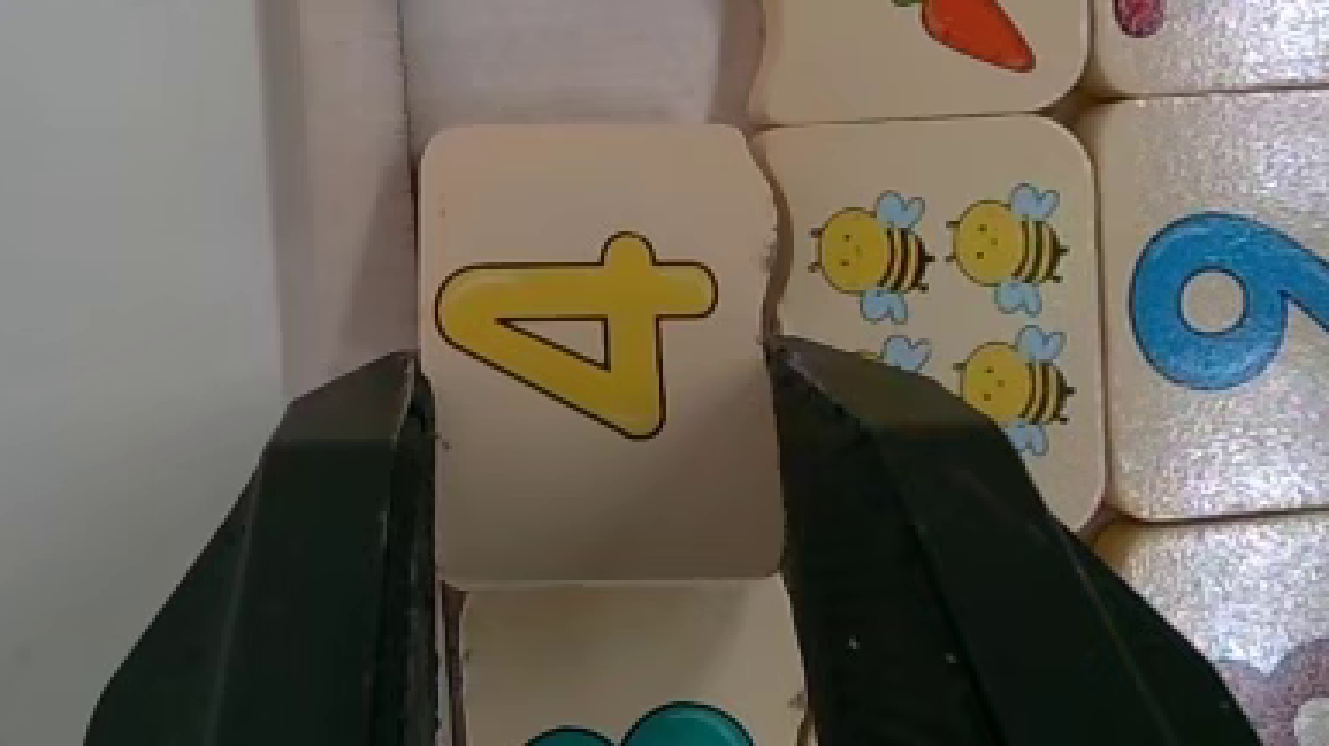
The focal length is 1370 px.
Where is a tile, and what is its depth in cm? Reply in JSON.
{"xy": [1268, 388], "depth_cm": 11.2}
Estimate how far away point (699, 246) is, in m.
0.101
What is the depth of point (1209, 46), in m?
0.111
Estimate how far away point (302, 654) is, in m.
0.065
